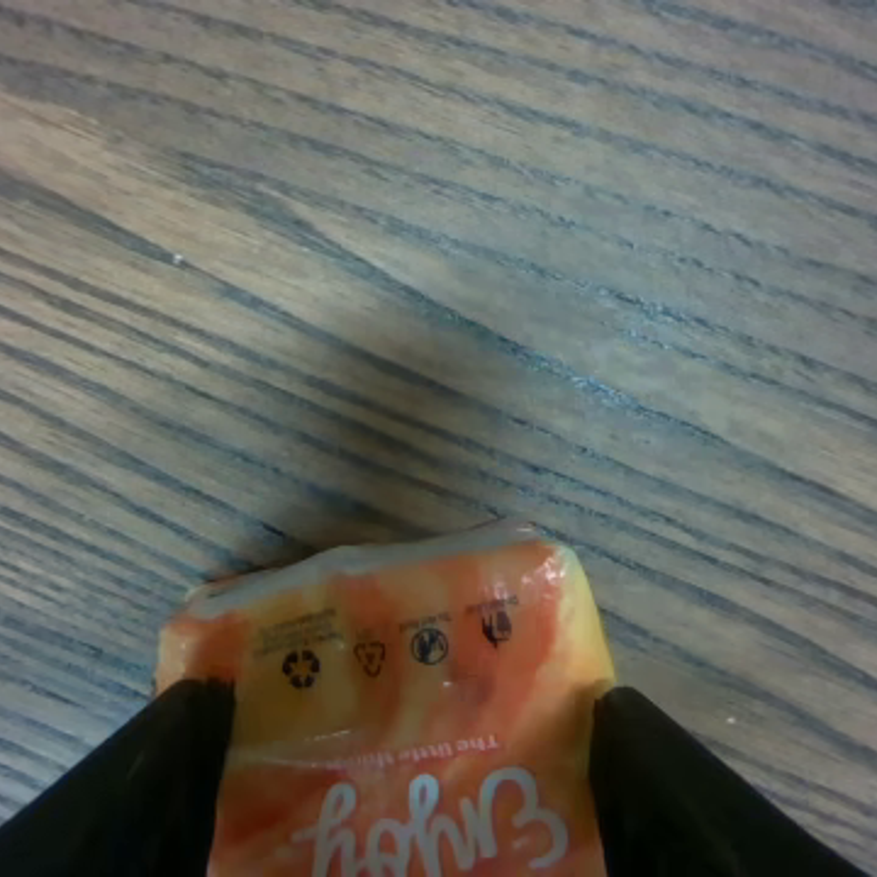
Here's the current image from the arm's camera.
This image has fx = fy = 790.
In the wrist view, the vertical jog that puts the tool tip in line with the orange packet at (410,656) is 0.9 cm up.
Relative to the camera, the orange packet at (410,656) sits at a depth of 9.3 cm.
